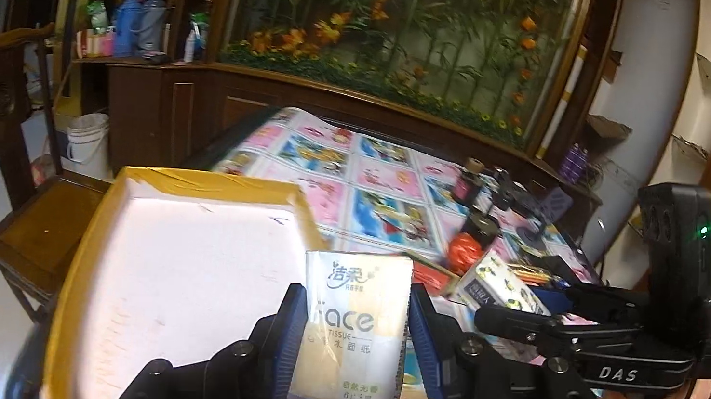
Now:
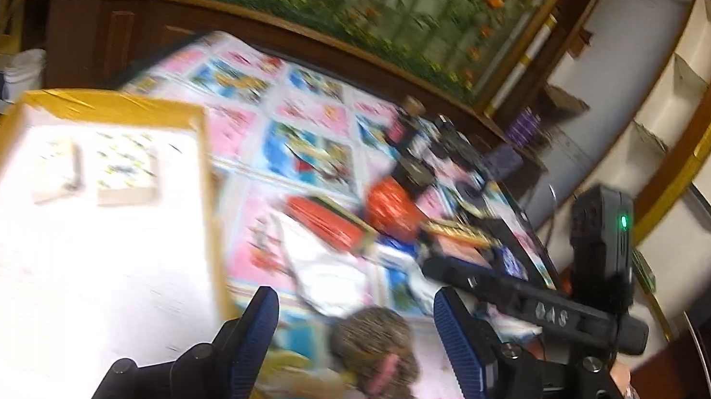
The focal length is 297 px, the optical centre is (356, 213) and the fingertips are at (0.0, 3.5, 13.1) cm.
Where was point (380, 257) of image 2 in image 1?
[464, 298]
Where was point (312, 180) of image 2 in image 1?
[399, 240]
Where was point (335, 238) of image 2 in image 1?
[428, 284]
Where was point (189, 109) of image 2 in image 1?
[287, 187]
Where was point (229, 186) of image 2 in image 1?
[335, 248]
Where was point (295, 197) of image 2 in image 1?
[389, 254]
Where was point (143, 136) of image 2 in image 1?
[247, 210]
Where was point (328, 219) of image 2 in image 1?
[419, 269]
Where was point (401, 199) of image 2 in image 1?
[475, 249]
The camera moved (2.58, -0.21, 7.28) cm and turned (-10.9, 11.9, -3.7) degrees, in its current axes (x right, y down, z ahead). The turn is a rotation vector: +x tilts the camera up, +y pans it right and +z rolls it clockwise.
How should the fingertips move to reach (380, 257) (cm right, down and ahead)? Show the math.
In image 1: (464, 298)
Lens distortion: too large to triangulate
Depth by eye ≈ 28.9 cm
Right of the camera = (x - centre x) × depth / focal length = (380 - 356) × 28.9 / 297 = 2.3 cm
Down from the camera = (y - centre y) × depth / focal length = (257 - 213) × 28.9 / 297 = 4.3 cm
Offset = (right, down, depth) - fingertips = (2.3, 4.3, 28.9) - (0.0, 3.5, 13.1) = (2.3, 0.8, 15.8) cm
Between the fingers? no
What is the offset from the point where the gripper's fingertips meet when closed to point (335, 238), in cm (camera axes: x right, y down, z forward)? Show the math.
In image 1: (428, 284)
Lens distortion: too large to triangulate
Depth by eye ≈ 25.1 cm
Right of the camera = (x - centre x) × depth / focal length = (335 - 356) × 25.1 / 297 = -1.8 cm
Down from the camera = (y - centre y) × depth / focal length = (238 - 213) × 25.1 / 297 = 2.1 cm
Offset = (right, down, depth) - fingertips = (-1.8, 2.1, 25.1) - (0.0, 3.5, 13.1) = (-1.8, -1.4, 12.0) cm
Between the fingers? no
